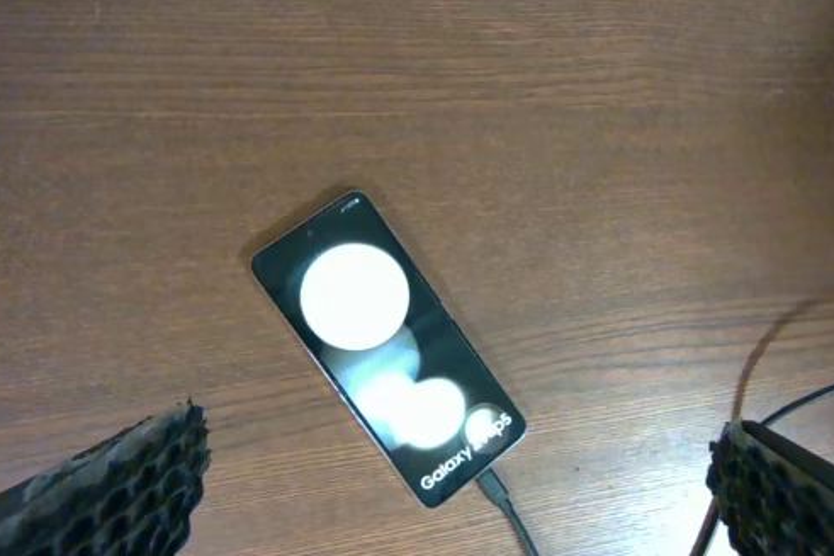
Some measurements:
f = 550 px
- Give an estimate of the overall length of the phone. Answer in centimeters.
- 16.2cm
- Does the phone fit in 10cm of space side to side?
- Yes
